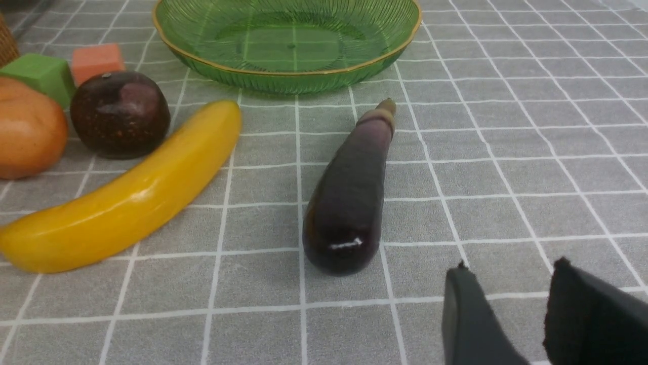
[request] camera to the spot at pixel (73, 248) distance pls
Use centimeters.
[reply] 24.4 centimeters
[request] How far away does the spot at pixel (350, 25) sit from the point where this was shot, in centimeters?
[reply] 48.7 centimeters
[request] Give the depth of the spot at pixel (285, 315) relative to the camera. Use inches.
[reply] 9.5 inches
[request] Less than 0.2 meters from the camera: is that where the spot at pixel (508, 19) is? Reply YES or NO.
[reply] NO
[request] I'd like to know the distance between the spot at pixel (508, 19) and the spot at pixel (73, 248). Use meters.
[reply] 0.498 meters
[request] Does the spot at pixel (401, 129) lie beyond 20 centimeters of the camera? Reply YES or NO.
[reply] YES
